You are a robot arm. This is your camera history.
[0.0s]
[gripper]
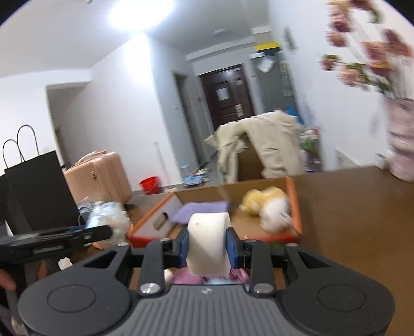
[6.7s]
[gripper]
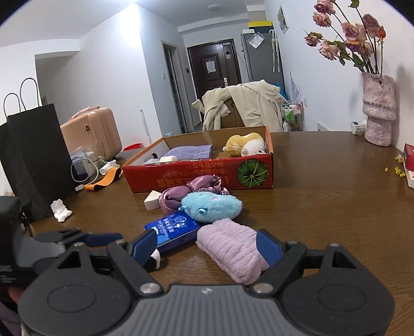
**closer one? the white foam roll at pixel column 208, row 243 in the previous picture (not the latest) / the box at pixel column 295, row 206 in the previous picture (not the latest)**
the white foam roll

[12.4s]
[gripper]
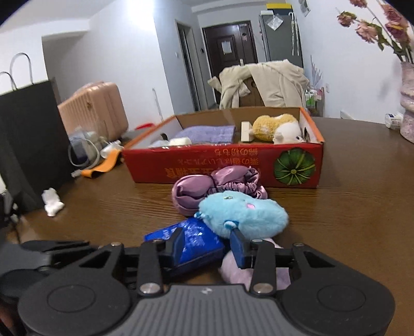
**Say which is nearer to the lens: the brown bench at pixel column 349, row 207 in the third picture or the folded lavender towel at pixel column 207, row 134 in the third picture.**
the brown bench

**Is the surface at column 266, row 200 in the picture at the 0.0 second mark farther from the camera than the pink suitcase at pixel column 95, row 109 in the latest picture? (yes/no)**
no

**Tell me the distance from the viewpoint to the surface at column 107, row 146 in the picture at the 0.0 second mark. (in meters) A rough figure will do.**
around 3.2 meters

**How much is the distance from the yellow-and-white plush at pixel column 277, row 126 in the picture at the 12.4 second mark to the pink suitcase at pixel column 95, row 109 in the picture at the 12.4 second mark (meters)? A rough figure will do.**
around 0.6 meters

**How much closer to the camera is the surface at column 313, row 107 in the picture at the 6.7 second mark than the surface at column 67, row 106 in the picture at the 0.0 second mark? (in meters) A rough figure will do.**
1.7 meters

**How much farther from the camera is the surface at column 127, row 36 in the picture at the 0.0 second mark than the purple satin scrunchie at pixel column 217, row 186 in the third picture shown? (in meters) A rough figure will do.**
1.9 meters

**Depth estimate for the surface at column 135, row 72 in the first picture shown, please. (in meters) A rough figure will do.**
around 2.5 meters

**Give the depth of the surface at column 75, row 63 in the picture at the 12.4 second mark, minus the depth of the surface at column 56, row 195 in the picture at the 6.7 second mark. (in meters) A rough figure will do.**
2.0 meters

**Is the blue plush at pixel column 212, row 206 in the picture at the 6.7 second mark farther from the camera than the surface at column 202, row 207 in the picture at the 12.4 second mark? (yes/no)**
yes

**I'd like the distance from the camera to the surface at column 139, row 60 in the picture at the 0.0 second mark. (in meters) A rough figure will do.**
around 2.4 meters

